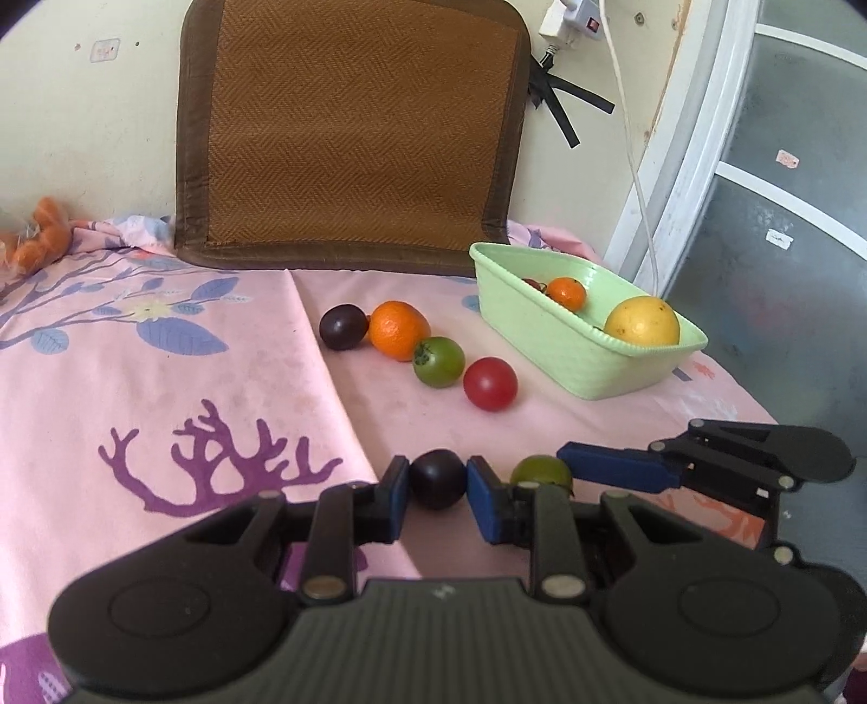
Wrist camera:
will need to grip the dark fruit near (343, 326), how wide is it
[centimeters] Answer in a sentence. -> The dark fruit near (343, 326) has a width of 2.9 cm.
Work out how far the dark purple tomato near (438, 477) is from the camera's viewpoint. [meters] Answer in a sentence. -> From the lens, the dark purple tomato near (438, 477) is about 0.142 m away.
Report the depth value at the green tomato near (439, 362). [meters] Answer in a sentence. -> The green tomato near (439, 362) has a depth from the camera of 0.218 m.
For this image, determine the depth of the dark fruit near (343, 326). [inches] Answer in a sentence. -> The dark fruit near (343, 326) lies at roughly 8.9 in from the camera.
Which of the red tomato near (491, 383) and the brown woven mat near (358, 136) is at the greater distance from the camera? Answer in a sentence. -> Between the red tomato near (491, 383) and the brown woven mat near (358, 136), the greater distance from the camera belongs to the brown woven mat.
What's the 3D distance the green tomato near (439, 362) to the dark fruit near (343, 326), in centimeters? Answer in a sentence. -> The distance separating the green tomato near (439, 362) and the dark fruit near (343, 326) is roughly 6.0 cm.
